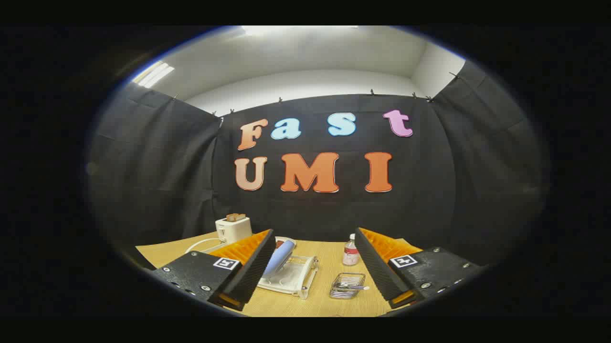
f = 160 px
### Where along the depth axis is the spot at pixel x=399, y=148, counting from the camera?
around 0.771 m

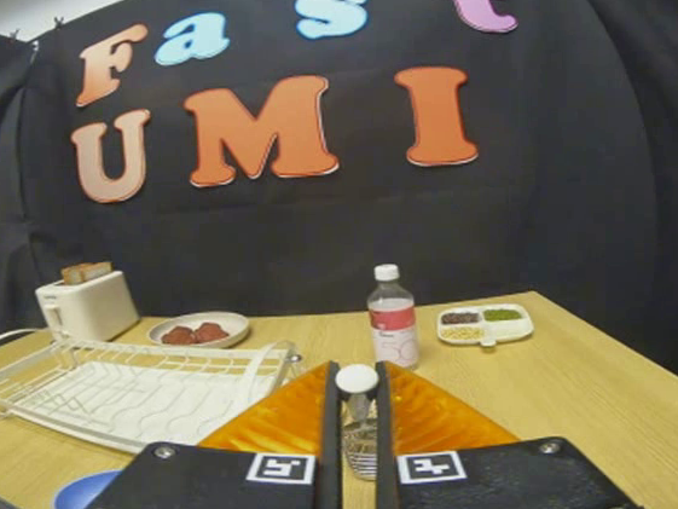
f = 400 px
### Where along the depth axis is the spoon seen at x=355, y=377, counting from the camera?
around 0.130 m

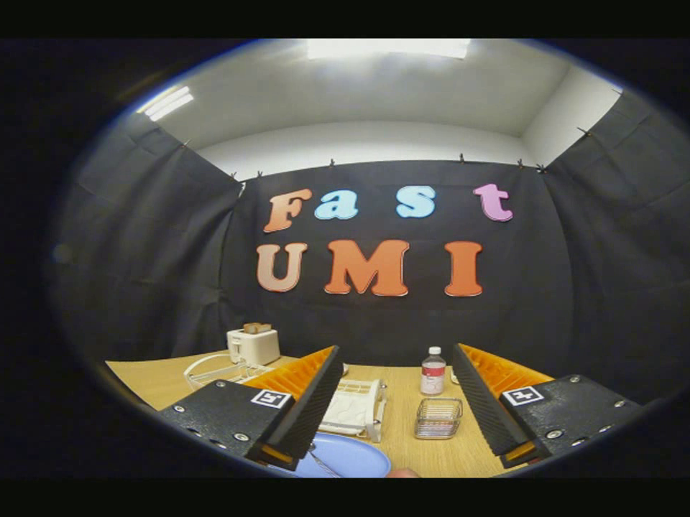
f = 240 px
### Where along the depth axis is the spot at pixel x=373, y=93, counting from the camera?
around 1.454 m

